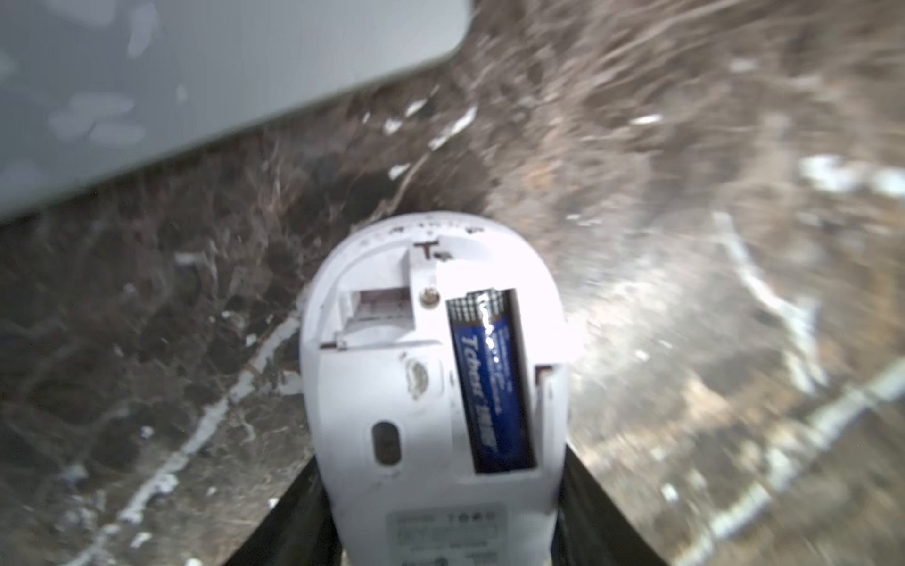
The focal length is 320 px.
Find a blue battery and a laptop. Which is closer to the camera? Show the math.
Blue battery: pixel (489, 387), depth ≈ 6.7 cm
Laptop: pixel (196, 73), depth ≈ 9.7 cm
Comparison: 6.7 < 9.7
Answer: blue battery
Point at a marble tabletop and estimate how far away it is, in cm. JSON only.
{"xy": [686, 245], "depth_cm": 10.5}
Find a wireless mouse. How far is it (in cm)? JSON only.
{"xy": [421, 392], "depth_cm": 6.7}
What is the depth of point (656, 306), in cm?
10.8
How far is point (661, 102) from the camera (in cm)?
9.9
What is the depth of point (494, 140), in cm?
10.2
